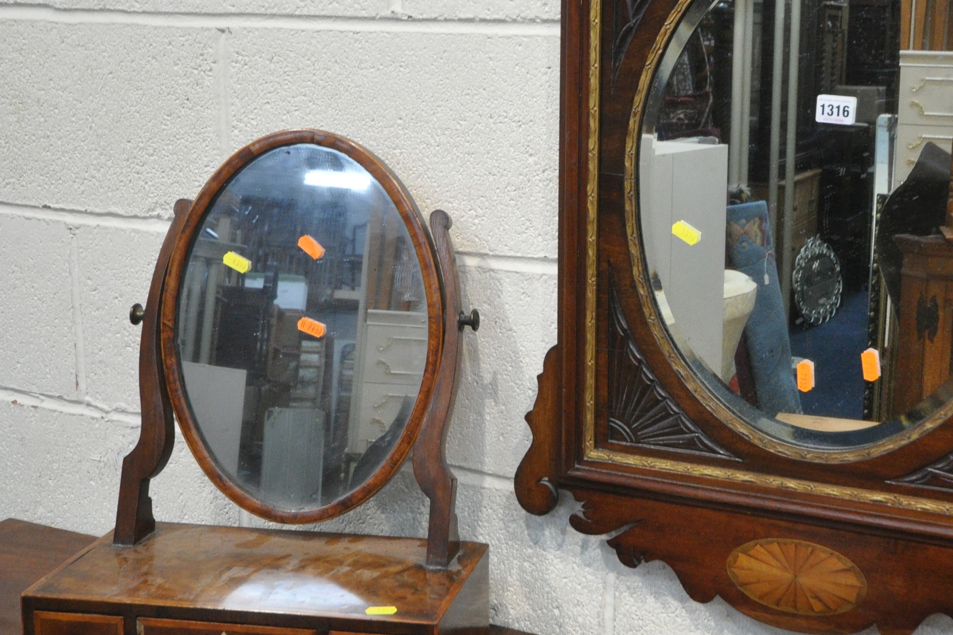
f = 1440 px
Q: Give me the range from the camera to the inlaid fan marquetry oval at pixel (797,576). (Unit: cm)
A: 129.5 centimetres.
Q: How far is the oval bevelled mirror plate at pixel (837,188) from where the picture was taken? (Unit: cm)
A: The camera is 121.8 centimetres from the oval bevelled mirror plate at pixel (837,188).
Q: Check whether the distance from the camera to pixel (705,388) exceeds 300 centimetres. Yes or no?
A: no
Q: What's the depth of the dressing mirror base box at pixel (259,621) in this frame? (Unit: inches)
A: Looks like 49.7 inches.
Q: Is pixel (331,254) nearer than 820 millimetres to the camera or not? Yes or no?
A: no
